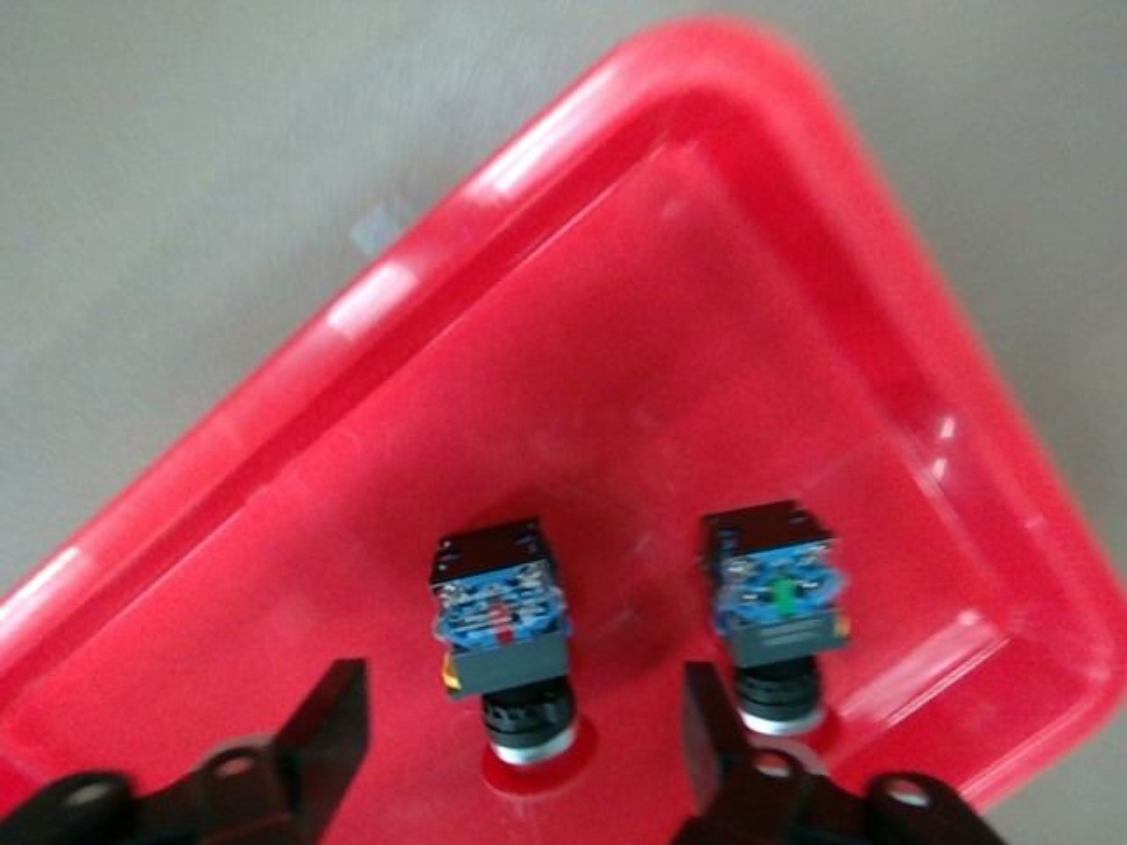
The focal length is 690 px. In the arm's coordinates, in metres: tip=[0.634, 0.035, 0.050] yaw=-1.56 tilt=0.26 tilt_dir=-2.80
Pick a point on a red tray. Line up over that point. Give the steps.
Red tray: at (675, 312)
Where the gripper would land: (523, 625)
Gap right in the picture ≈ 0.049 m
Gap up in the picture ≈ 0.079 m
Picture right, in the arm's axes = (cos(yaw), sin(yaw)) = (cos(-1.56), sin(-1.56)) = (0.011, -1.000)
Picture up, in the arm's axes = (-sin(yaw), cos(yaw)) = (1.000, 0.011)
Move = gap right × picture right + gap up × picture up = 0.049 × (0.011, -1.000) + 0.079 × (1.000, 0.011) = (0.080, -0.048) m
Target = tip + move = (0.634, 0.035) + (0.080, -0.048) = (0.714, -0.013) m
Length of the move = √(0.080² + (-0.048)²) = 0.093 m
Already lined up (within 0.02 m)? 0.093 ≥ 0.02, so no
